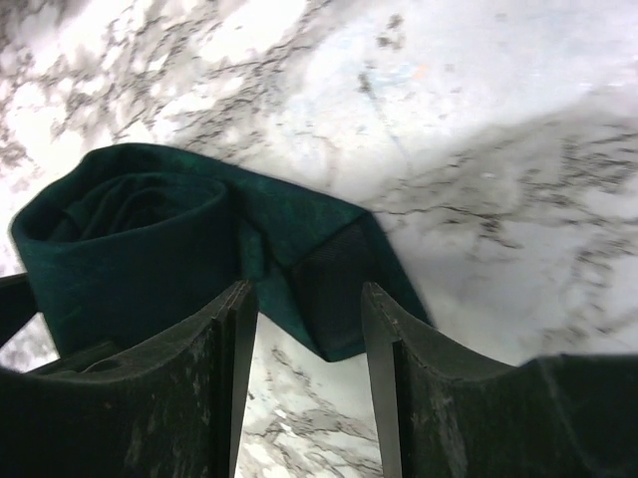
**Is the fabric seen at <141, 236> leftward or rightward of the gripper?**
left

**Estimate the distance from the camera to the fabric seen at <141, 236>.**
~15.0 cm

